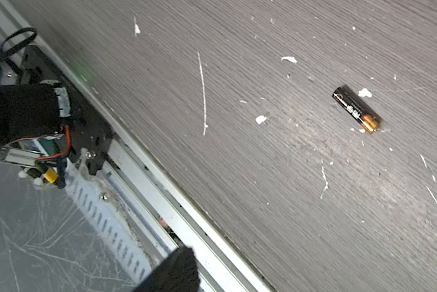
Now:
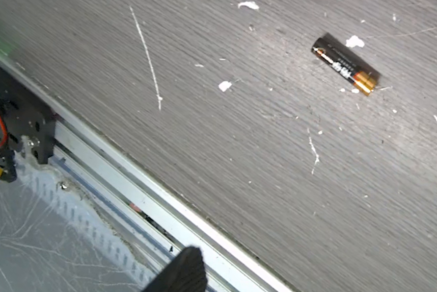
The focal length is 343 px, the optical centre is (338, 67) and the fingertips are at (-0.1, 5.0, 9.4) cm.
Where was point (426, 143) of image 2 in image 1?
[413, 177]
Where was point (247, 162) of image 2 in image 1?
[268, 185]
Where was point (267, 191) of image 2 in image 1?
[281, 213]
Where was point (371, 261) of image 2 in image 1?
[362, 284]
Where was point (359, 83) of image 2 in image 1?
[365, 124]
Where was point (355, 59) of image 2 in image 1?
[364, 106]
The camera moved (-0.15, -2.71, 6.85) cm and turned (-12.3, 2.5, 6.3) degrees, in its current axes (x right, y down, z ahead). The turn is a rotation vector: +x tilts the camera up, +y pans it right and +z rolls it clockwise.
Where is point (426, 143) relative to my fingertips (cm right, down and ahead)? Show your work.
Same point in image 1: (413, 177)
Lens distortion: small, but non-square pixels can throw off triangulation
Estimated depth ≈ 20.4 cm
Right of the camera ≈ 5.3 cm
Down from the camera ≈ 4.3 cm
From the fingertips = (right, down, depth) - fingertips = (5.3, 4.3, 20.4) - (-0.1, 5.0, 9.4) = (5.4, -0.7, 11.0) cm
Between the fingers? no
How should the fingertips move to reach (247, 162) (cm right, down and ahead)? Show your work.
Same point in image 1: (268, 185)
Lens distortion: small
Without the rotation = (268, 185) rotated by (12.3, -2.5, -6.3) degrees = (265, 115)
Disparity in y = 115 - 162 = -47 px
Pixels from centre = 115 - 67 = 48 px
Depth = (focal length × move down - pixels from centre × move ahead) / disparity = (343 × (-2.71) - 48 × 6.85) / (-47) = (-929.53 - 328.8) / (-47) = -1258.33 / (-47) = 26.8 cm
Right of the camera ≈ -7.1 cm
Down from the camera ≈ 6.9 cm
From the fingertips = (right, down, depth) - fingertips = (-7.1, 6.9, 26.8) - (-0.1, 5.0, 9.4) = (-7.0, 1.9, 17.4) cm
Between the fingers? no
